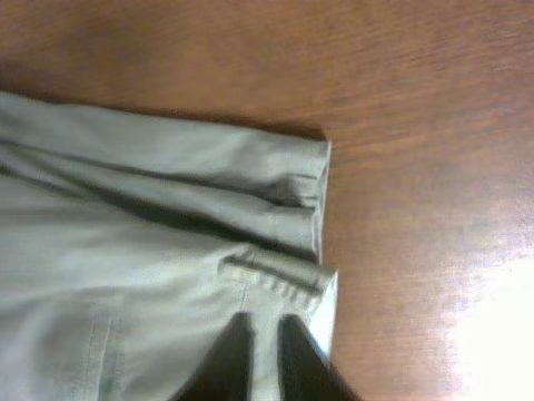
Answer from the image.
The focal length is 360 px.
Is the cloth near (115,226) left or right of the gripper, and by how much? Reply in plain English. Answer: I'd say 3.4 inches to the left.
How far in front of the end effector tip, along its axis, is the cloth near (115,226)? Reply in plain English. Answer: Looks like 4.3 inches.
